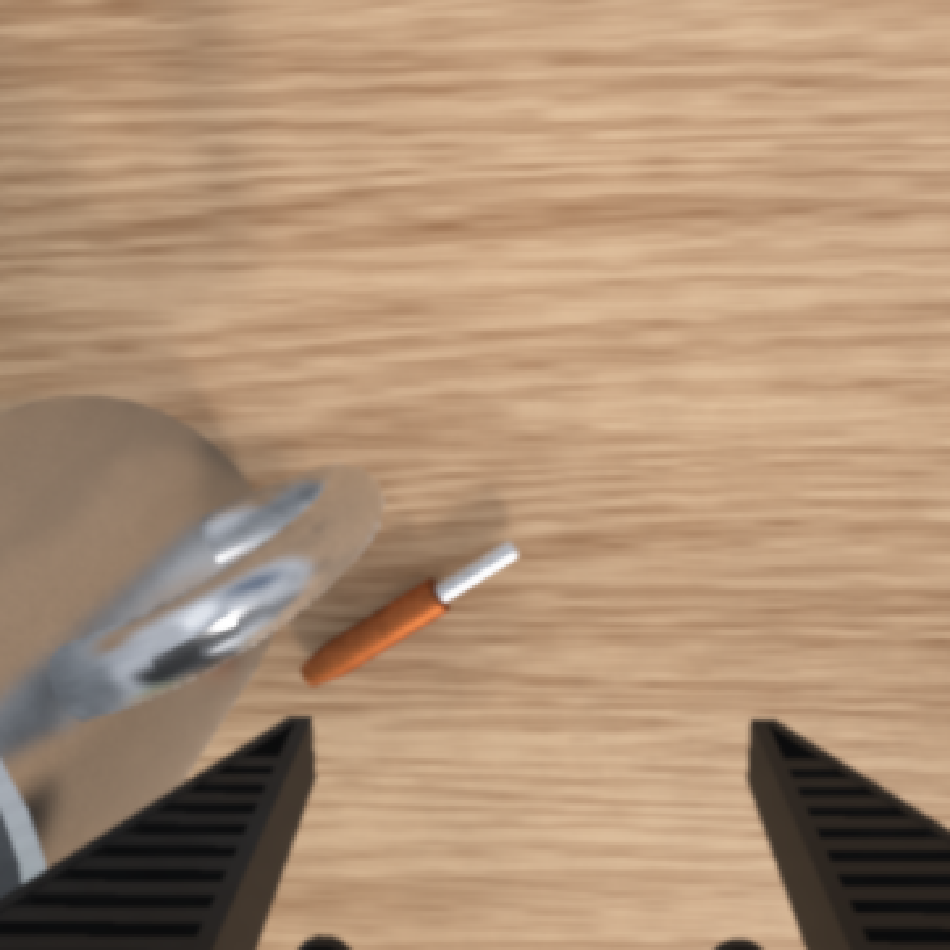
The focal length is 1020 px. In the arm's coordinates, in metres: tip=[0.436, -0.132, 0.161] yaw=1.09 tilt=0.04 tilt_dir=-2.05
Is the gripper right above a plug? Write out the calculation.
Plug: at (400, 618)
Spot straight below the gripper: (542, 575)
Gap right in the image ≈ -0.028 m
Gap up in the image ≈ -0.005 m
Image right, in the arm's axes = (cos(yaw), sin(yaw)) = (cos(1.09), sin(1.09)) = (0.462, 0.887)
Image up, in the arm's axes = (-sin(yaw), cos(yaw)) = (-0.887, 0.462)
Move = gap right · image right + gap up · image up = -0.028 · (0.462, 0.887) + (-0.005) · (-0.887, 0.462) = (-0.009, -0.027) m
Goal = tip + move = (0.436, -0.132) + (-0.009, -0.027) = (0.427, -0.159) m
Distance to move = √((-0.009)² + (-0.027)²) = 0.028 m
Lined up (within 0.02 m)? 0.028 ≥ 0.02, so no
